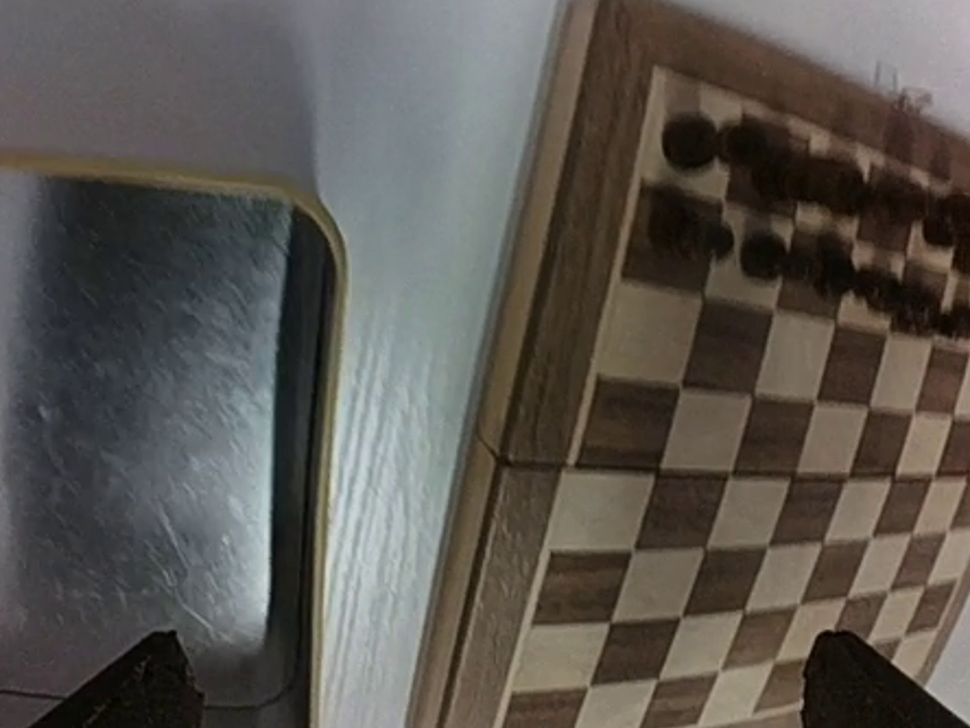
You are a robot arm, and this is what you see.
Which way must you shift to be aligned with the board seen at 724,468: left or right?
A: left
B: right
B
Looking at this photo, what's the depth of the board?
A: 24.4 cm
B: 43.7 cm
A
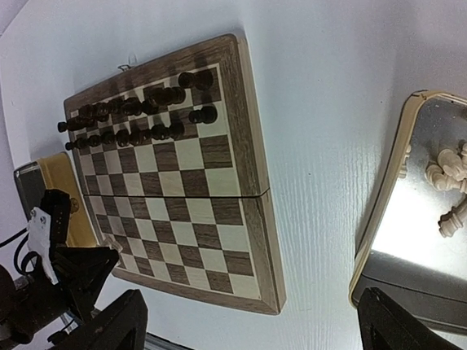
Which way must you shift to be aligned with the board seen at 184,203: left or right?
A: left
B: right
A
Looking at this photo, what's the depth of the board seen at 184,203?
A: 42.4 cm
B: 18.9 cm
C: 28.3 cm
C
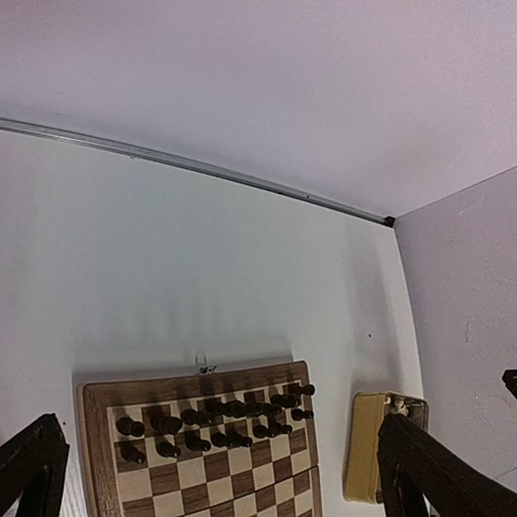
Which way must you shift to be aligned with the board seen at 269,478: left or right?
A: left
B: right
B
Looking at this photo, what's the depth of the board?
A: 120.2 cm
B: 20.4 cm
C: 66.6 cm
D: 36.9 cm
D
